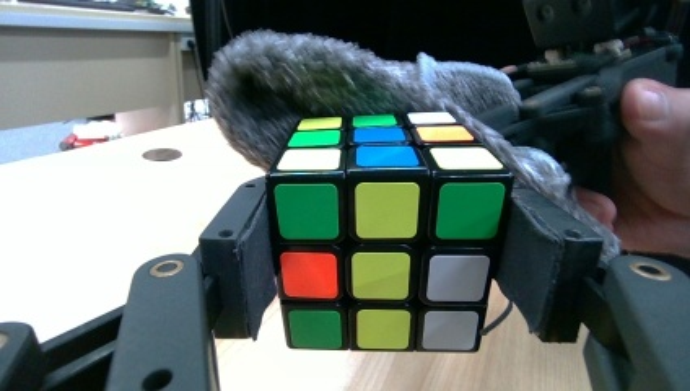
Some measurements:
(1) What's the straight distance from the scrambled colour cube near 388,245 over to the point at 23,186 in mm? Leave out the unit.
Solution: 429
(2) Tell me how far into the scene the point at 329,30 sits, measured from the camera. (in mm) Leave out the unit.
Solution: 1273
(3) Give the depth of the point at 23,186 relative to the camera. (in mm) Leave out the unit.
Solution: 352
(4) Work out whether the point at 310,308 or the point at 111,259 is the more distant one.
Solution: point at 111,259
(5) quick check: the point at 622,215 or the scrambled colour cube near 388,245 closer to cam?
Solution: scrambled colour cube near 388,245
